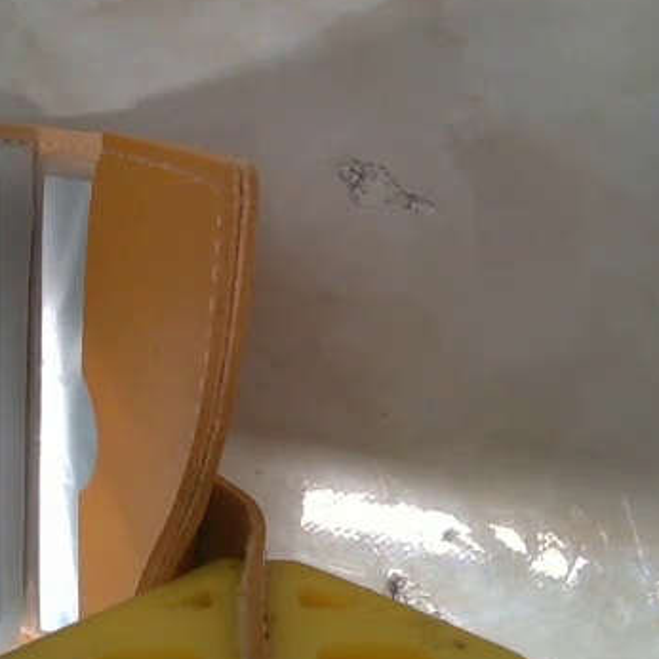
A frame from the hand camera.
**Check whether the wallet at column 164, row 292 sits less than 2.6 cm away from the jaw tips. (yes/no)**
no

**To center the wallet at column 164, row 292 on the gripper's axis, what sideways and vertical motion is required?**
left: 1.4 cm, up: 2.7 cm

